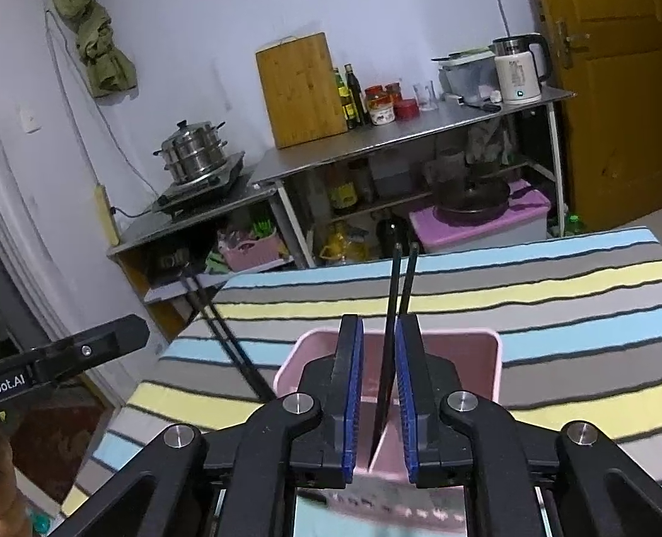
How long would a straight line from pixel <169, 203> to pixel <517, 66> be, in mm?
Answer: 1295 millimeters
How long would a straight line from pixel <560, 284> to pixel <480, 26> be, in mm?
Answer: 1455 millimeters
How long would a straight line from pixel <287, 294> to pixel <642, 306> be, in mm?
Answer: 515 millimeters
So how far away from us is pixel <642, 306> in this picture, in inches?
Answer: 12.9 inches
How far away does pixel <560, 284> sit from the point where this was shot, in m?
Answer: 0.426 meters
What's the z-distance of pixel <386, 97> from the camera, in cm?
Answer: 146.4 centimeters
